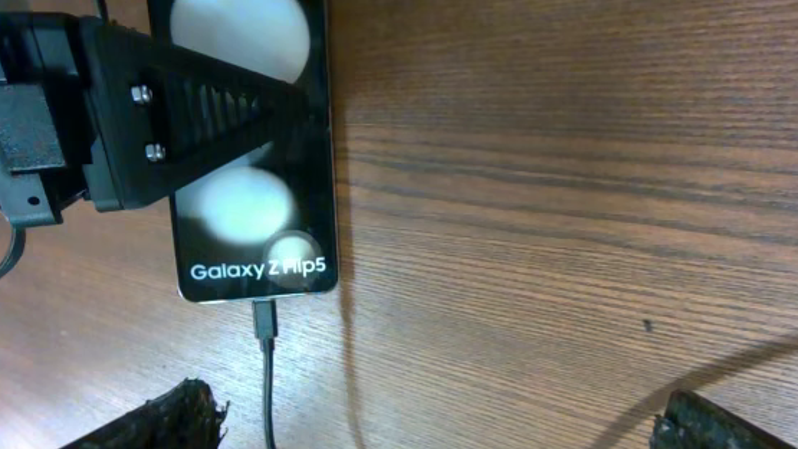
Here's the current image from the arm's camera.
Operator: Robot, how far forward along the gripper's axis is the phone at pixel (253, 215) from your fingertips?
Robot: ~0.140 m
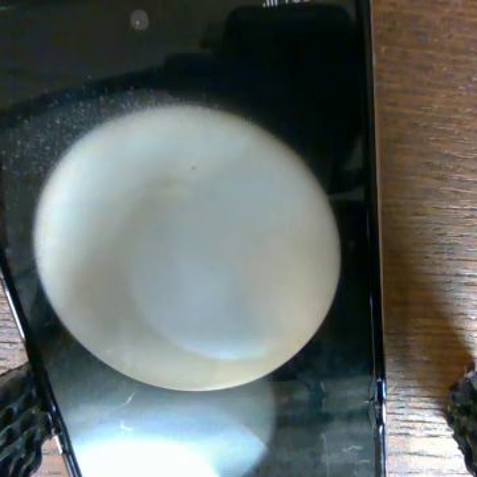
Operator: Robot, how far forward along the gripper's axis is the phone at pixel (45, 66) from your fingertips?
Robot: ~0.013 m
